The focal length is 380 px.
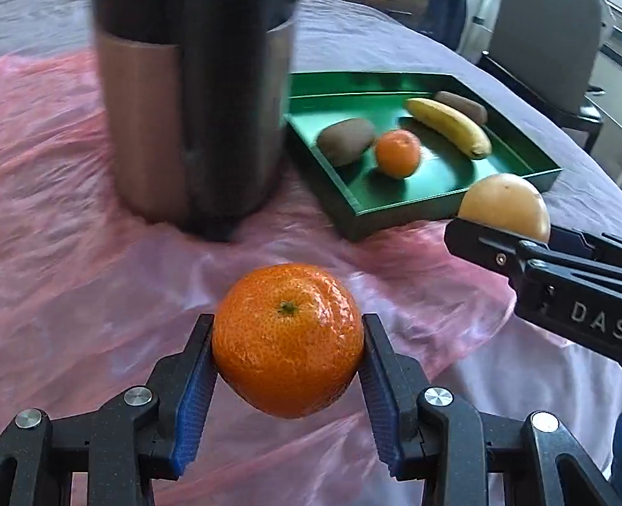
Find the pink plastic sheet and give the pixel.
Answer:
(5, 273)

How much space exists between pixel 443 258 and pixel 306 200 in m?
0.117

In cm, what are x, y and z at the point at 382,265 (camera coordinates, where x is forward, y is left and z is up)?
(26.5, -5.1, -0.9)

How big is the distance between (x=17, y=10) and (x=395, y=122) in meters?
0.864

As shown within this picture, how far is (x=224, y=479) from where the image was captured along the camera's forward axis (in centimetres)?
15.7

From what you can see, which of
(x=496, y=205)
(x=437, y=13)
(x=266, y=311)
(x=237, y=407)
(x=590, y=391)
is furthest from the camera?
(x=437, y=13)

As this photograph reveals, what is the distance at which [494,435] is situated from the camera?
0.068 m

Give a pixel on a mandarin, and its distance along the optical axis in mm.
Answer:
(289, 339), 90 mm

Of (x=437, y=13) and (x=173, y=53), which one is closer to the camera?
(x=173, y=53)

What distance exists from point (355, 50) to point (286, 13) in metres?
0.379

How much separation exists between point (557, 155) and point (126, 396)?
22.11 inches

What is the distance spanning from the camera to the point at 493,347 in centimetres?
23.0

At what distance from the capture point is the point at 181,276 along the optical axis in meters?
0.222

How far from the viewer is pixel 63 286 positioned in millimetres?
199

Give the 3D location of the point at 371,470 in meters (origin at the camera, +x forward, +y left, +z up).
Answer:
(0.178, -0.034, -0.117)

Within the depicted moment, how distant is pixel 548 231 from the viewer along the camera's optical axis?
0.520ft

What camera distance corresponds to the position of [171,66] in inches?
6.52

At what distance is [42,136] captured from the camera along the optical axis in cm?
26.8

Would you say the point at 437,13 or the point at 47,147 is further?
the point at 437,13
